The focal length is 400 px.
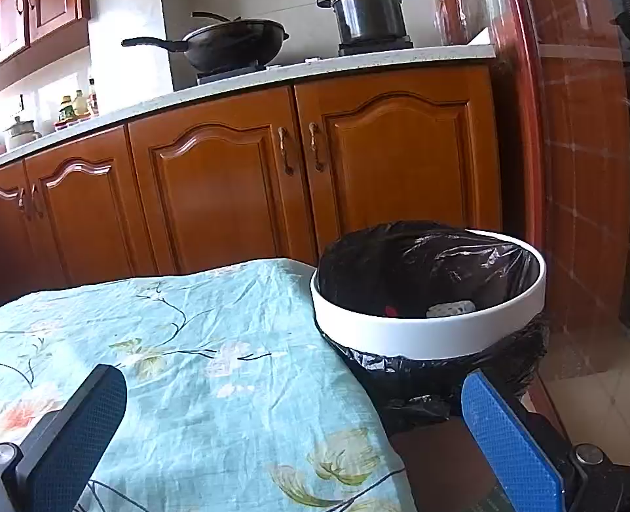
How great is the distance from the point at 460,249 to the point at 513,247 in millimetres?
60

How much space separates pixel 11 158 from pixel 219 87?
80.9 centimetres

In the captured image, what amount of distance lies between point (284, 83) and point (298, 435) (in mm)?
816

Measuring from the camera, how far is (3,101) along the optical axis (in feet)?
5.161

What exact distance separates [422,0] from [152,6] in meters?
0.949

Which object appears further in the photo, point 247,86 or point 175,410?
point 247,86

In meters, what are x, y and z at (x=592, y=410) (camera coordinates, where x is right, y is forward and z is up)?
(0.458, 0.510, -0.252)

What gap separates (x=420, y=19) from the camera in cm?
123.2

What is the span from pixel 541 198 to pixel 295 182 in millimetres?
550

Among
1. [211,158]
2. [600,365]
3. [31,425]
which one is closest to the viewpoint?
[31,425]

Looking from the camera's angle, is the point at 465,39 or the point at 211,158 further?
the point at 465,39

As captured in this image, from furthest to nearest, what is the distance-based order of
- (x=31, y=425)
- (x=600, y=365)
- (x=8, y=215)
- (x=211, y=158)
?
(x=8, y=215) > (x=211, y=158) > (x=600, y=365) > (x=31, y=425)

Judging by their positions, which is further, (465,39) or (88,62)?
(88,62)

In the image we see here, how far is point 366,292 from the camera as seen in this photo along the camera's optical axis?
40.4cm

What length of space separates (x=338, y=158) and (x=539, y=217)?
463mm

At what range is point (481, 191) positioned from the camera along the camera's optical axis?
0.865m

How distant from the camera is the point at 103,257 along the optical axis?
1091 millimetres

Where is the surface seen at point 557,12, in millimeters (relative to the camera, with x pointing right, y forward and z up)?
(439, 523, 428)

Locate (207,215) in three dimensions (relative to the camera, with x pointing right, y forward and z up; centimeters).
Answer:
(-27.2, 99.2, 10.4)

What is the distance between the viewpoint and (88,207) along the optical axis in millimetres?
1045

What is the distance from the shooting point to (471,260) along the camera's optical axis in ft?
1.265

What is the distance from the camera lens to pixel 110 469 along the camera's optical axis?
0.581 feet

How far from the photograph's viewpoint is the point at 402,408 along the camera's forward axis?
0.237 meters
